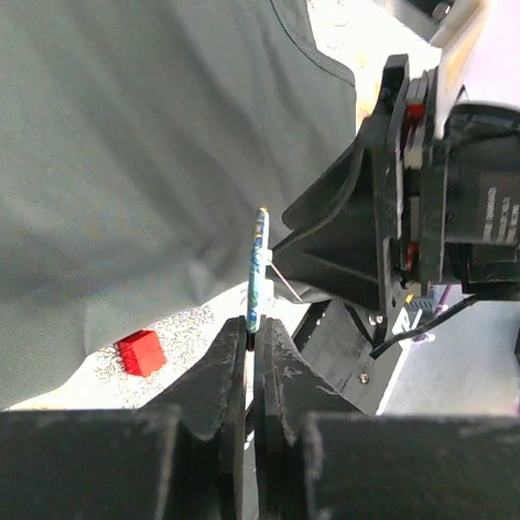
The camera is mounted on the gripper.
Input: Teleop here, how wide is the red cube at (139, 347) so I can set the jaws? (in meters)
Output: Roughly 0.021m
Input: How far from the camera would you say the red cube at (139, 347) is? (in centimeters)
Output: Roughly 24.7cm
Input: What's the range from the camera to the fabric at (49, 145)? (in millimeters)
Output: Roughly 228mm
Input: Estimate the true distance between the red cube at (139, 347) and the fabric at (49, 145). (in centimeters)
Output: Roughly 11.0cm
